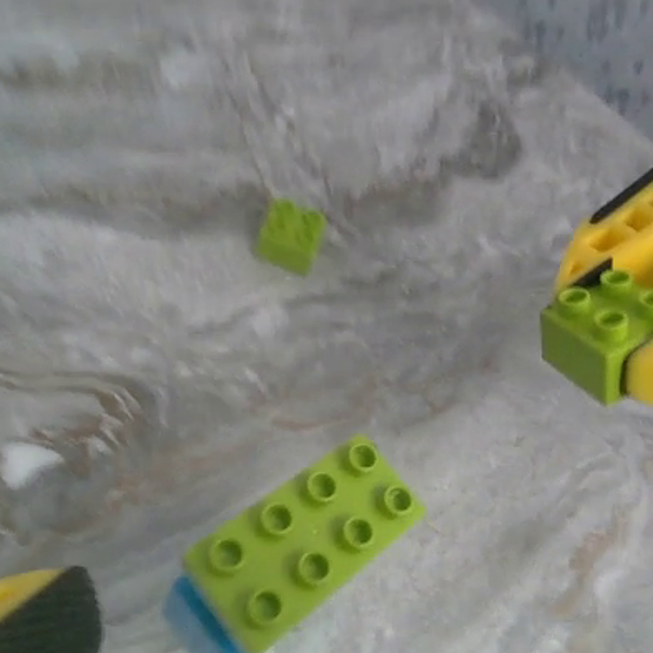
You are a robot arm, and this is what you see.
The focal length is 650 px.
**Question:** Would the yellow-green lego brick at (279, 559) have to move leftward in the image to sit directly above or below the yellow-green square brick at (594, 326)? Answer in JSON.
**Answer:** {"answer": "no"}

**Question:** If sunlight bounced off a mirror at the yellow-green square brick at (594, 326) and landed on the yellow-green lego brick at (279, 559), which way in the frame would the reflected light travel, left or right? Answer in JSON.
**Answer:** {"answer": "left"}

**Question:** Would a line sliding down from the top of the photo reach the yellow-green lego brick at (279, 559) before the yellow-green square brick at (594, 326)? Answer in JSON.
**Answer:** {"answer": "no"}

